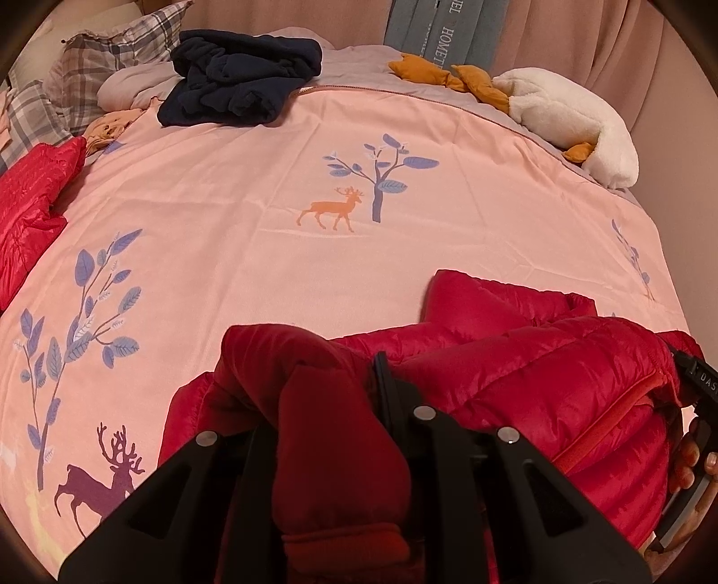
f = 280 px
> How far back from the lens is the bed at (269,189)?
0.277 m
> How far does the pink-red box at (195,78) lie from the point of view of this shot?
no pink-red box in view
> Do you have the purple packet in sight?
no
> Find a red puffer jacket. Give the pixel, then the depth in m.
(515,387), 0.111 m
